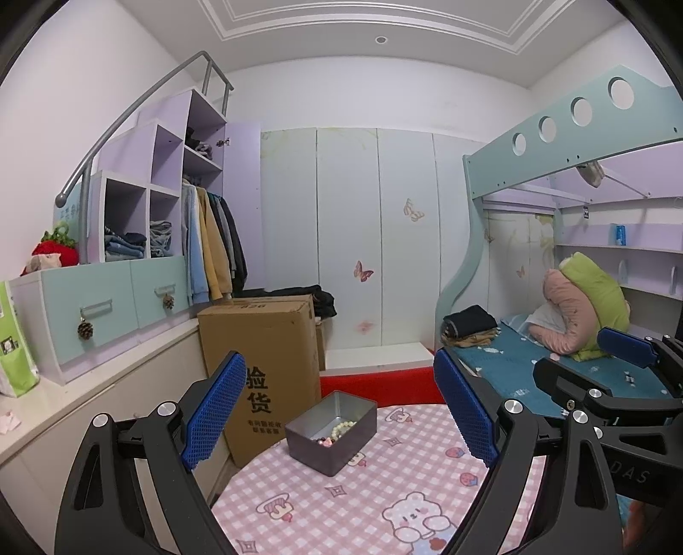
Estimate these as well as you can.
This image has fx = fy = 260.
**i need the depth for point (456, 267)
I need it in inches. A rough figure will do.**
65 in.

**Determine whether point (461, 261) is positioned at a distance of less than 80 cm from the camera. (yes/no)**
No.

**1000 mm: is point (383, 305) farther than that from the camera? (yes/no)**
Yes.

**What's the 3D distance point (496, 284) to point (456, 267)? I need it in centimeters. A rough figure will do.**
37 cm.

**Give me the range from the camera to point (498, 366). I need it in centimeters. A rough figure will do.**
112 cm.

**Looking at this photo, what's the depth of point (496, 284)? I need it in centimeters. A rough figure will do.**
166 cm.

